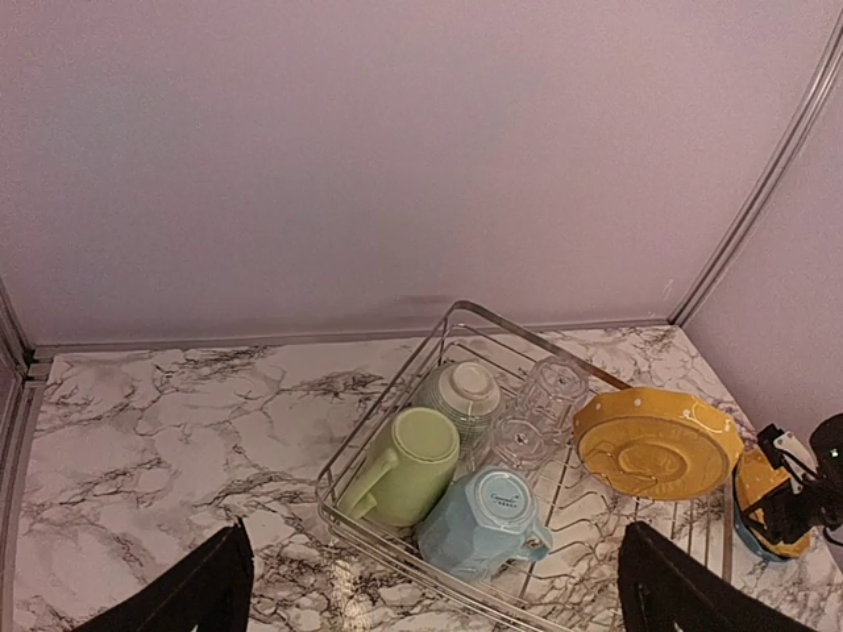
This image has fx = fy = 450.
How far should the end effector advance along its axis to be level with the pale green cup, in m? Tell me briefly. About 0.202 m along the axis.
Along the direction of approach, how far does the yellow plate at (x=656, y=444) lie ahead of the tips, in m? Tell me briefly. 0.243 m.
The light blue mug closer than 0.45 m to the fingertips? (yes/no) Yes.
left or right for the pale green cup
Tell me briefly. The pale green cup? left.
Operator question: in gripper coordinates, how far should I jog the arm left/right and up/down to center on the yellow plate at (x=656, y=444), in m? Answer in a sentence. Move the gripper 0.222 m to the right and 0.183 m down.
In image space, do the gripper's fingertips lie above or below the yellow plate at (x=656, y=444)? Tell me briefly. The gripper's fingertips appear below the yellow plate at (x=656, y=444) in the picture.
